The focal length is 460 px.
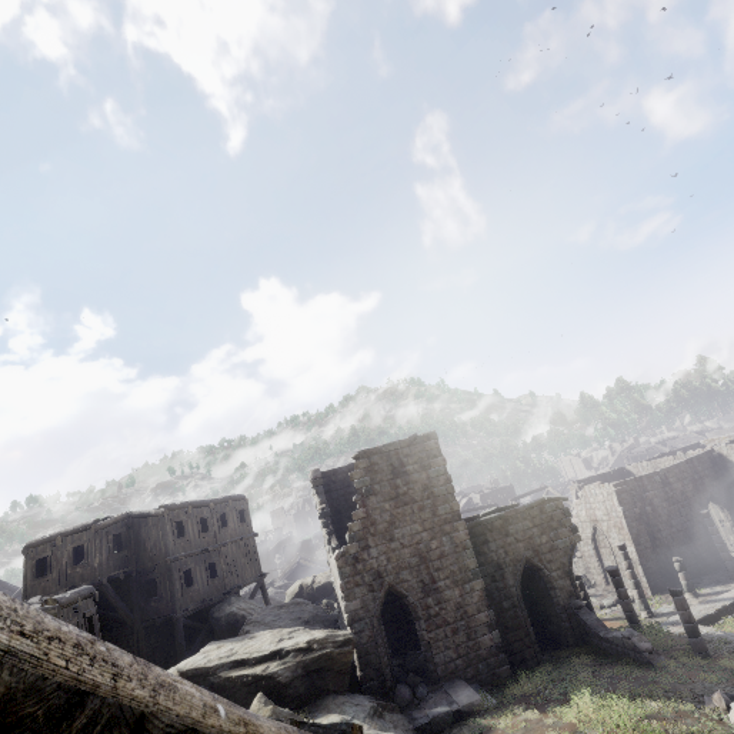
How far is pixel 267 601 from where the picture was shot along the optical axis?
34.1 m

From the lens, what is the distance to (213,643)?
805 inches

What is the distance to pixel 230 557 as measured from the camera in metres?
31.8

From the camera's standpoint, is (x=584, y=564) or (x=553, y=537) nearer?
(x=553, y=537)

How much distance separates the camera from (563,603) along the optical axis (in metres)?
21.7

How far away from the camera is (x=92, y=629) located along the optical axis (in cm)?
2023

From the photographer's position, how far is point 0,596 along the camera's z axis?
1.33 metres

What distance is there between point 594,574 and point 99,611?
32.7 m

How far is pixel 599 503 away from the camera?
32772 mm

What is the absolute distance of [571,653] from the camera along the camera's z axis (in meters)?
20.9

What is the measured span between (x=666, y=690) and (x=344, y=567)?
1200 centimetres

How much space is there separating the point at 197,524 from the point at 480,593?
718 inches

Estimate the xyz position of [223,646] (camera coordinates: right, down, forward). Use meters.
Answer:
(-5.76, 11.40, 19.80)

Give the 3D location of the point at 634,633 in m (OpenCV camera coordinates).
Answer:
(10.86, 10.74, 18.65)

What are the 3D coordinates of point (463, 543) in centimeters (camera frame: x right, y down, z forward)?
(443, 796, 2096)

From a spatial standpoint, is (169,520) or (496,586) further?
(169,520)

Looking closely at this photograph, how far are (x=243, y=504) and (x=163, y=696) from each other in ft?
118

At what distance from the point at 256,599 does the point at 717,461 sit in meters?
44.6

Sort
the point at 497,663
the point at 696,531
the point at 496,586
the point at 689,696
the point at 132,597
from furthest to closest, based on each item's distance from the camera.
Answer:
the point at 696,531, the point at 132,597, the point at 496,586, the point at 497,663, the point at 689,696

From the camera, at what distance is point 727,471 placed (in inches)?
1297

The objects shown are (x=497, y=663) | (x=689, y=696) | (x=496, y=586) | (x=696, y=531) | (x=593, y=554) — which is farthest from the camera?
(x=593, y=554)

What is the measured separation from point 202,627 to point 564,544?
67.3 ft

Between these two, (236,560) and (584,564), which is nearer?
(236,560)
